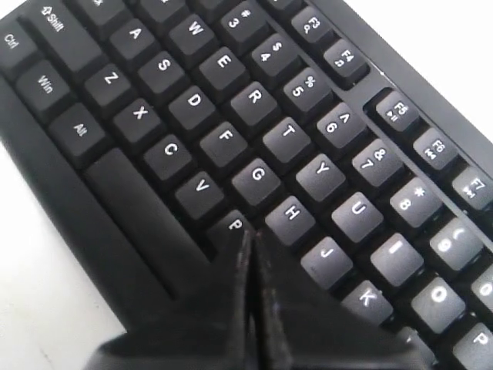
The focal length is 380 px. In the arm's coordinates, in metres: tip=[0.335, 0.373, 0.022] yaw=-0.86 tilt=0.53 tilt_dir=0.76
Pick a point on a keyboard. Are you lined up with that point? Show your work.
Keyboard: pixel (192, 101)
Spot straight below the gripper: (250, 272)
Gap right in the image ~ -0.023 m
Gap up in the image ~ 0.064 m
Image right, in the arm's axes = (cos(yaw), sin(yaw)) = (cos(-0.86), sin(-0.86)) = (0.652, -0.758)
Image up, in the arm's axes = (-sin(yaw), cos(yaw)) = (0.758, 0.652)
Move = gap right * image right + gap up * image up = -0.023 * (0.652, -0.758) + 0.064 * (0.758, 0.652) = (0.034, 0.059) m
Target = tip + move = (0.335, 0.373) + (0.034, 0.059) = (0.369, 0.432) m
Length of the move = sqrt(0.034**2 + 0.059**2) = 0.068 m
Lined up (within 0.02 m)? 0.068 >= 0.02, so no
